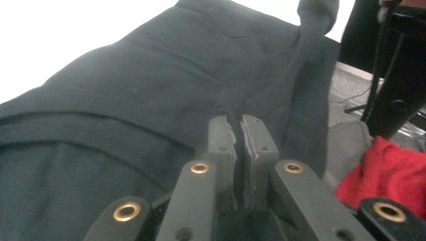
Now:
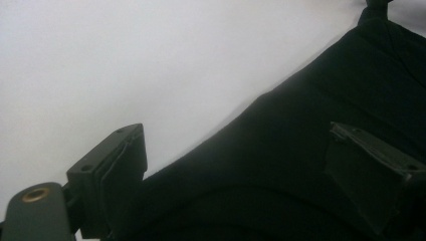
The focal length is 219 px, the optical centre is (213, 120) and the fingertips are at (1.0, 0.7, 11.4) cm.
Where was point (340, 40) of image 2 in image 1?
[162, 12]
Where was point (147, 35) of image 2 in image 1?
out of view
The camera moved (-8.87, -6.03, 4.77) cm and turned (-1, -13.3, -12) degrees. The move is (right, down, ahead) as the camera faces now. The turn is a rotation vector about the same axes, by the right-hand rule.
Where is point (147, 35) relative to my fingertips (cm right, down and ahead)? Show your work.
In image 1: out of view, so can't triangulate
Depth ≈ 21.5 cm
Right of the camera = (x - centre x) × depth / focal length = (147 - 213) × 21.5 / 219 = -6.5 cm
Down from the camera = (y - centre y) × depth / focal length = (35 - 120) × 21.5 / 219 = -8.3 cm
From the fingertips = (right, down, depth) - fingertips = (-6.5, -8.3, 21.5) - (1.0, 0.7, 11.4) = (-7.5, -9.0, 10.1) cm
Between the fingers? no
